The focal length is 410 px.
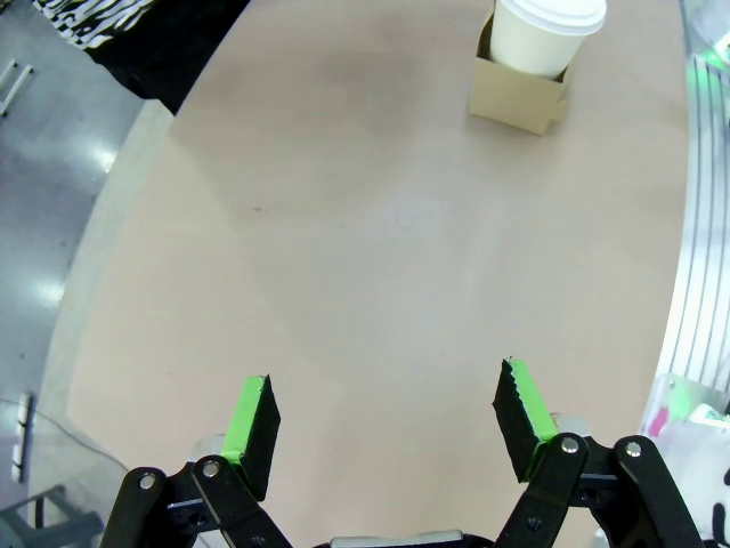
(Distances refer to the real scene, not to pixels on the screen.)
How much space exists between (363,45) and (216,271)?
31.4cm

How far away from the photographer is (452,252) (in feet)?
1.248

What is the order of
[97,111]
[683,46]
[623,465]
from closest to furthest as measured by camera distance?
[623,465] → [683,46] → [97,111]

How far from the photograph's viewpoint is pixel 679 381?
43.6cm

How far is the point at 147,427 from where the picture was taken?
396 mm

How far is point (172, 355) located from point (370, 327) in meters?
0.216

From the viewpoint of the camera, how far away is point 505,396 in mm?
130

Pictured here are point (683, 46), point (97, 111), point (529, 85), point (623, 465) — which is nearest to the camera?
point (623, 465)

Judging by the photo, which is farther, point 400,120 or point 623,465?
point 400,120

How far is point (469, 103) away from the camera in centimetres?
40.7

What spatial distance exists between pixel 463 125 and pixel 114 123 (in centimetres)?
187.0

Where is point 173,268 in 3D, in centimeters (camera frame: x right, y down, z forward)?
(-21.1, -1.2, 42.5)

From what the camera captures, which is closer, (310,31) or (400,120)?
(400,120)

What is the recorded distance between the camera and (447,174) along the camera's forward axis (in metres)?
0.396

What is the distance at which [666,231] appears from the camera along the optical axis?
34.9 cm

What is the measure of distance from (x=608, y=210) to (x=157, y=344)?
1.623 ft

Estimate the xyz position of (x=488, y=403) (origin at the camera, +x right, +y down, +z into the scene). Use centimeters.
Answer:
(11.1, 11.1, 35.0)

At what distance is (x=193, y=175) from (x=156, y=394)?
0.826 ft

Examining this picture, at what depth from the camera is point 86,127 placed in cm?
166.0

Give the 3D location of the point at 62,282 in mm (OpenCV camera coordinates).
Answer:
(-1375, 11, 1529)

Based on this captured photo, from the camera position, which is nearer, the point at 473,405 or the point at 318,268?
the point at 473,405

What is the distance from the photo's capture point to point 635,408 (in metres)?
0.325

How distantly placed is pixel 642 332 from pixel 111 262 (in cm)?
59.5
